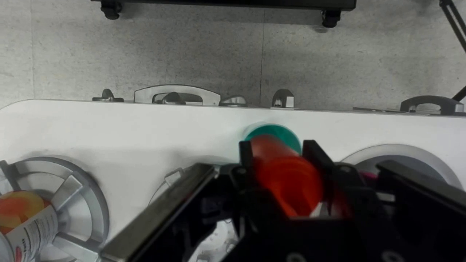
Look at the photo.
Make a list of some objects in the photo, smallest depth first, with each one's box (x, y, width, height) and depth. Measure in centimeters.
1. food can: [0, 191, 58, 71]; 23.0 cm
2. gray round bowl: [342, 144, 121, 46]; 27.3 cm

